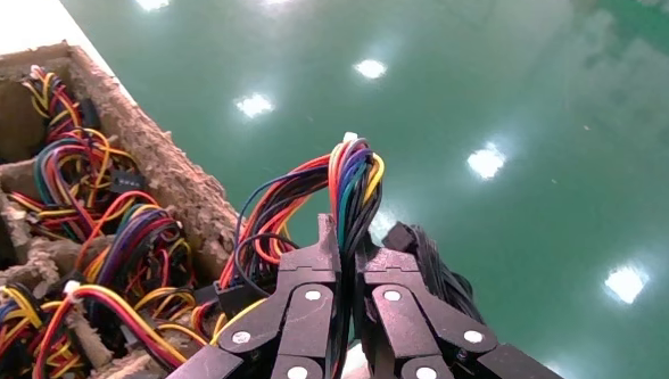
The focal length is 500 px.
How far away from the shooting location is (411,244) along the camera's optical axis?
33.9 centimetres

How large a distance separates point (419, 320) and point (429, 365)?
1.6 centimetres

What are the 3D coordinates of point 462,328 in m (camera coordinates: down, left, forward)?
(0.029, -0.026, 0.102)

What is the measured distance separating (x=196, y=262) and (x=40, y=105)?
16.8 cm

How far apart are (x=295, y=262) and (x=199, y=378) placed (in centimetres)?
4.7

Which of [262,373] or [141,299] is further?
[141,299]

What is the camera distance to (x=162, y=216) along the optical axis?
0.292 m

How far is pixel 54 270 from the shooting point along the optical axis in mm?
282

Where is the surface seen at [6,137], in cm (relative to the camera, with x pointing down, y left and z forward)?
(-4.1, 25.5, 37.5)

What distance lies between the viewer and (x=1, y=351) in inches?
9.32

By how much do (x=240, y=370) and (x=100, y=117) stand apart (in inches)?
13.42

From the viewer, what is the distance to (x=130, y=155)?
362mm

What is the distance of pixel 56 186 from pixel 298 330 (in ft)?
0.859

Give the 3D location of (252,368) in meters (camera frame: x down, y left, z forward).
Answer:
(0.035, 0.016, 0.093)

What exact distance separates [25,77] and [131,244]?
0.611ft

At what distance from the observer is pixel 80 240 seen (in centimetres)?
30.7

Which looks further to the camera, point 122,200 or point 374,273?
point 122,200

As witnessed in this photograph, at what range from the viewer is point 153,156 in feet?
1.160

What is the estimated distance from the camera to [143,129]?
0.358 metres

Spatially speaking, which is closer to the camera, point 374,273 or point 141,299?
point 374,273

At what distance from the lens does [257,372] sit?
95mm
